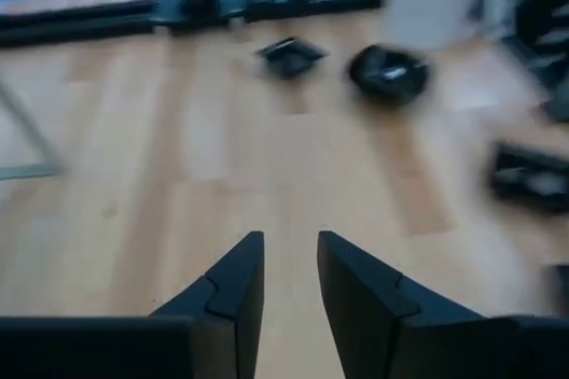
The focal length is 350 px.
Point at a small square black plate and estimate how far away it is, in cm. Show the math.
Pixel: (291, 56)
Endpoints: (270, 67), (312, 46)
Size in the image = sqrt((312 - 270)^2 + (67 - 46)^2) = 47 px
Real size: about 5.8 cm
Depth = focal length * real size / size in the image = 350 * 5.8 / 47 = 43.2 cm
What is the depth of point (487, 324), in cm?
3.8
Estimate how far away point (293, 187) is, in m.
0.30
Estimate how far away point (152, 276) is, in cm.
25.8
